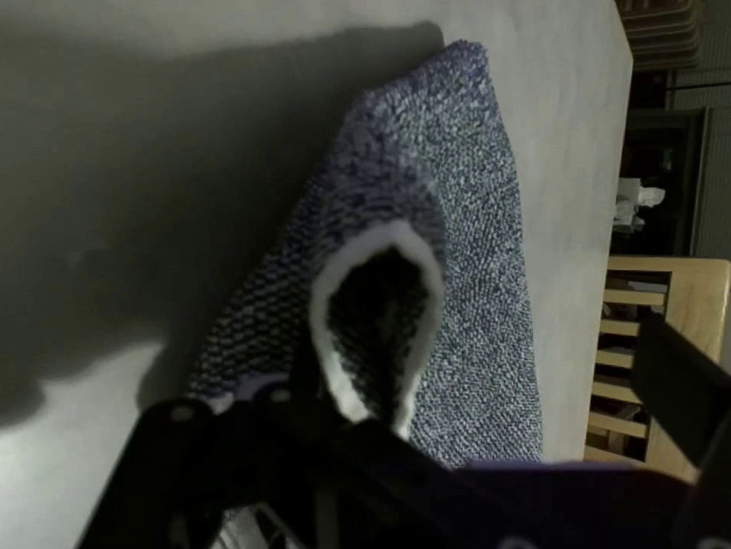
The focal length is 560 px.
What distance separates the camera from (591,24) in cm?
53.2

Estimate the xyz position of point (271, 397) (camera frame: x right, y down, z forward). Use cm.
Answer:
(-1.9, 2.5, 11.3)

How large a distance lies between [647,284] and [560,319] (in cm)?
69.4

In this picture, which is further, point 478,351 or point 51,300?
point 478,351

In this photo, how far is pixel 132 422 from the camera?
15.3cm

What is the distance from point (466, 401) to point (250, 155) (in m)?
0.158

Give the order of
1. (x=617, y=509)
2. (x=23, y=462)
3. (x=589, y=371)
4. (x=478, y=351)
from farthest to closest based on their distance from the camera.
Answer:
(x=589, y=371) → (x=478, y=351) → (x=23, y=462) → (x=617, y=509)

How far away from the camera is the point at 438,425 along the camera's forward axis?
0.817 ft

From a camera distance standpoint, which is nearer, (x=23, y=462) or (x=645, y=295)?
(x=23, y=462)

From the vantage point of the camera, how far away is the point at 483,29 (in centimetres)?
31.8

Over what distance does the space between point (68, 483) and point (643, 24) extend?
3402mm

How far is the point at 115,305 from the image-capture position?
5.72 inches

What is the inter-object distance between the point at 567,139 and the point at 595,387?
2.534 feet

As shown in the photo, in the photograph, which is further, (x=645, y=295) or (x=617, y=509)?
(x=645, y=295)

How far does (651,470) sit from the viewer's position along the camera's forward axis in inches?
3.77

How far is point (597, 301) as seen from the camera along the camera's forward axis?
70.1cm

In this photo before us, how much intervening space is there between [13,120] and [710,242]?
13.507 feet

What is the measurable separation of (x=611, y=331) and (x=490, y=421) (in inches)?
37.81

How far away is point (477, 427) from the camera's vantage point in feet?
0.916

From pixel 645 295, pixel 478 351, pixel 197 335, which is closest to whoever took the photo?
pixel 197 335

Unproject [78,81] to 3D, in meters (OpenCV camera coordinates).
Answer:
(-0.067, -0.045, 0.132)

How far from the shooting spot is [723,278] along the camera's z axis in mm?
1053

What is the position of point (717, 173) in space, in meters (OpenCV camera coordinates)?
(2.259, -0.647, 3.519)
